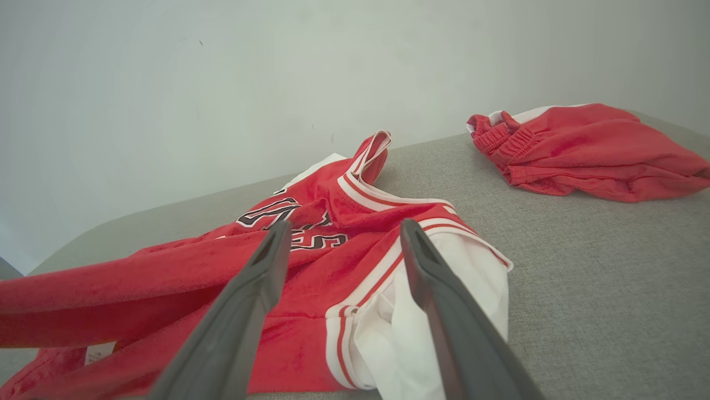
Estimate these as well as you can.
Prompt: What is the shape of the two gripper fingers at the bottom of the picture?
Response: The gripper fingers are long and narrow.

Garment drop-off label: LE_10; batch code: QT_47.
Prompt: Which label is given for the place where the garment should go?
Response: The garment drop-off label is LE_10.

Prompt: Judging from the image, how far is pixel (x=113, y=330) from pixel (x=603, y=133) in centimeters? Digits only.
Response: 43.5

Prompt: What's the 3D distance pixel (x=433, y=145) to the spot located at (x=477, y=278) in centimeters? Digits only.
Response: 28.8

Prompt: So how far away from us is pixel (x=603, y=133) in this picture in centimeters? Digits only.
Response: 23.9

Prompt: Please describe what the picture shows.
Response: The picture shows a red jersey with white trim lying crumpled on a grey surface in front of a pale wall, with another bunched red garment at the right and two grey gripper fingers in the foreground.

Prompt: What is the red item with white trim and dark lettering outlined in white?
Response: It is a sports jersey.

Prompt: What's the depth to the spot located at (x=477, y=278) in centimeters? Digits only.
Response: 15.8

